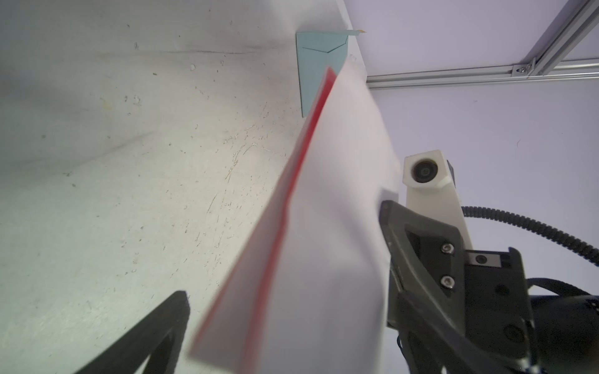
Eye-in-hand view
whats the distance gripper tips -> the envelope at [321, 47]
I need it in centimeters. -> 38.8
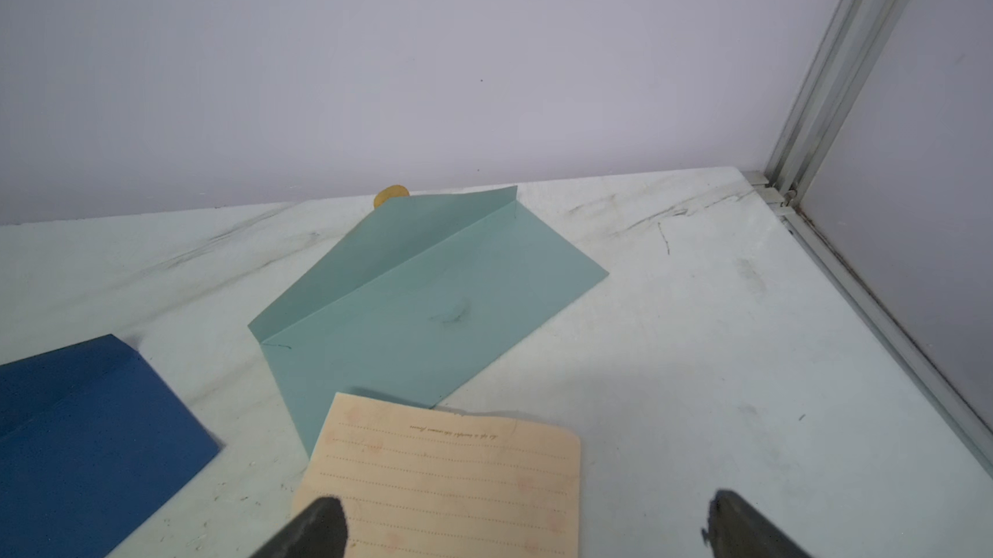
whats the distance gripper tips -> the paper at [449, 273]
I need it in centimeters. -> 21.9
